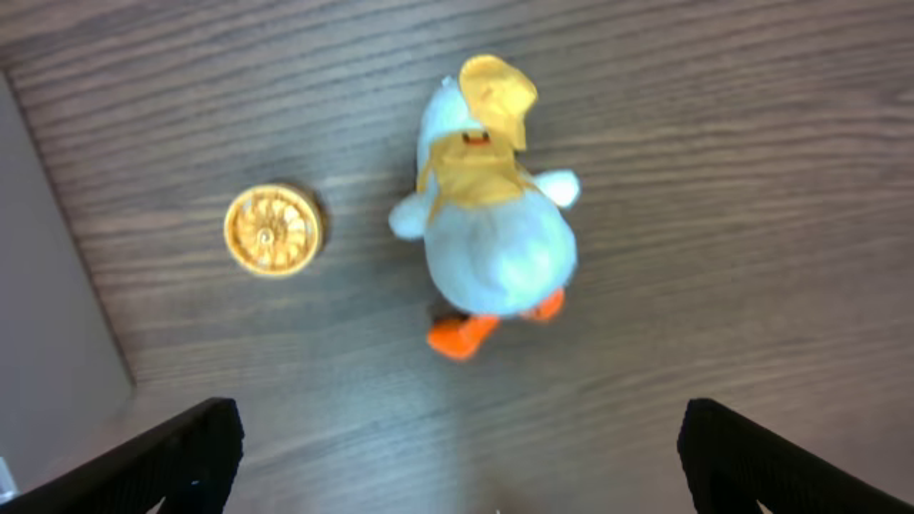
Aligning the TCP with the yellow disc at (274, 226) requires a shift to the left.
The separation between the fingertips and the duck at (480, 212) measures 0.132 metres.
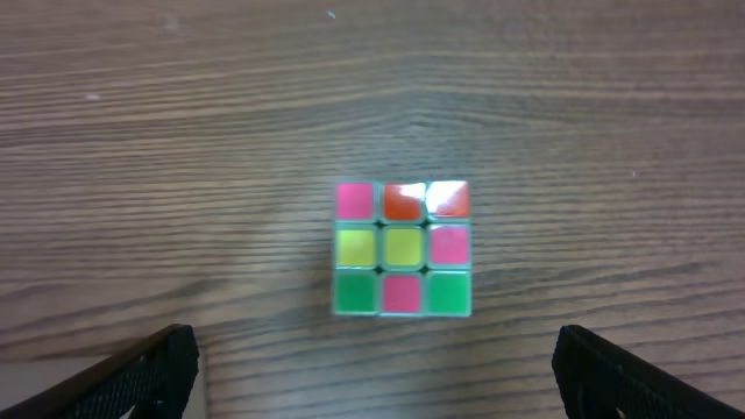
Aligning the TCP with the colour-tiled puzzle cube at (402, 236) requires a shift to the right.
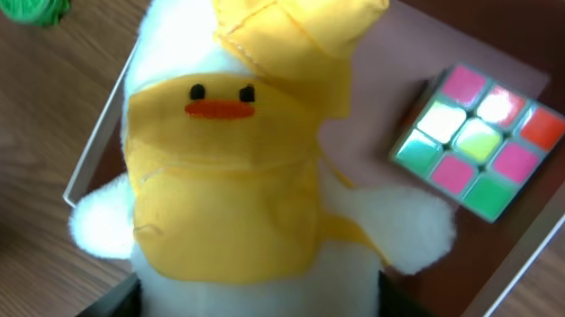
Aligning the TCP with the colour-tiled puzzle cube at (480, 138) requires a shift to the right.
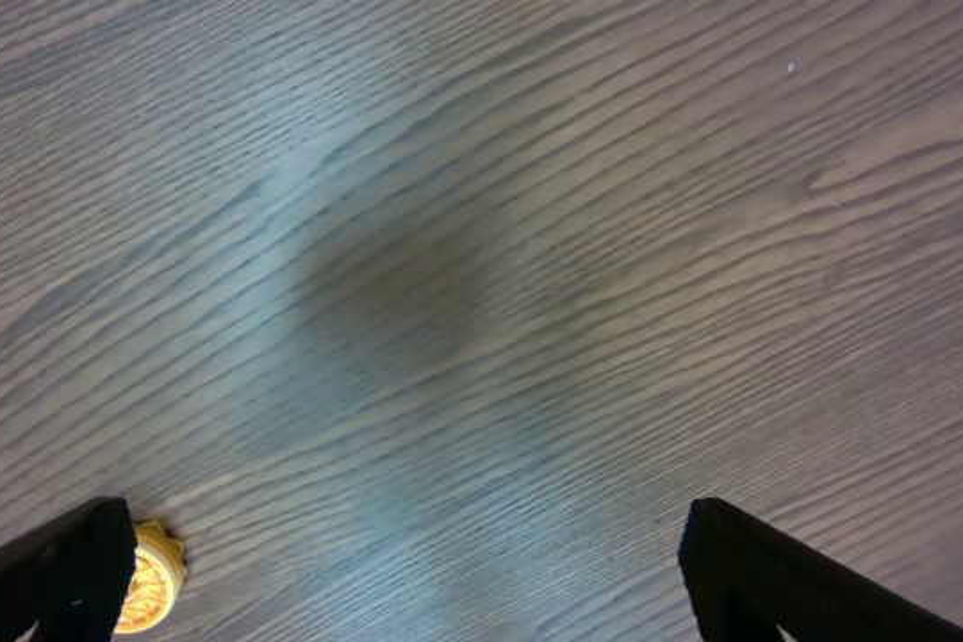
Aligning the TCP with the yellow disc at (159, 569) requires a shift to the left.
